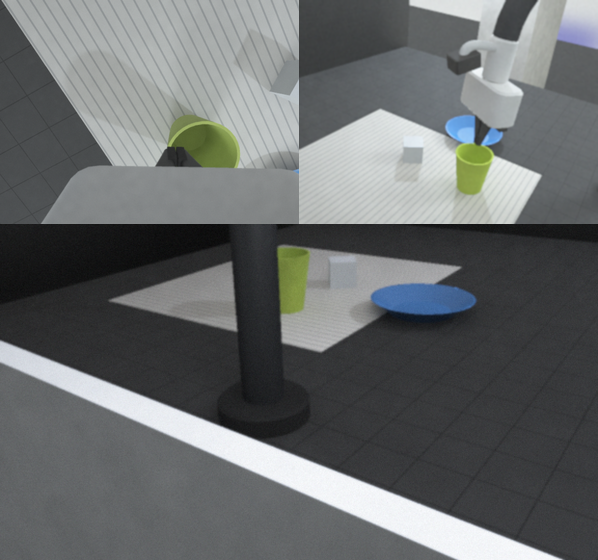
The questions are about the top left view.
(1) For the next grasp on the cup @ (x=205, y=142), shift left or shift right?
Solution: right
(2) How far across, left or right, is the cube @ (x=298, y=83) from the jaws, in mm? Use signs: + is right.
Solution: 146
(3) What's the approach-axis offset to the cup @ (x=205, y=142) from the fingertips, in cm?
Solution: 12.3
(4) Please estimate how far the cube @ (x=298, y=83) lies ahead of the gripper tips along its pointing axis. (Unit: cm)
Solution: 9.6
